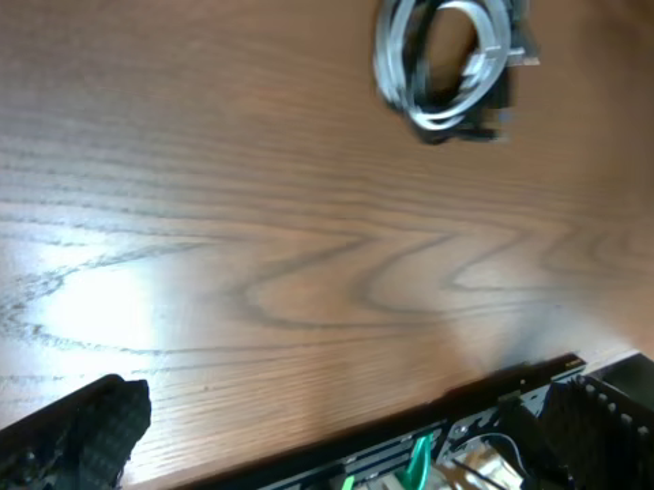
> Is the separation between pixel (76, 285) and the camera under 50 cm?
Yes.
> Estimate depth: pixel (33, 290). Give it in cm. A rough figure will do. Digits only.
21
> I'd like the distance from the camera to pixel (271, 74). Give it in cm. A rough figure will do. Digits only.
22
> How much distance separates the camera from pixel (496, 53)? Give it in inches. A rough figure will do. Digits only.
10
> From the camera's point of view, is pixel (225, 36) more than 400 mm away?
No.
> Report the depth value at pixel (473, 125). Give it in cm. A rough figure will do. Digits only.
29
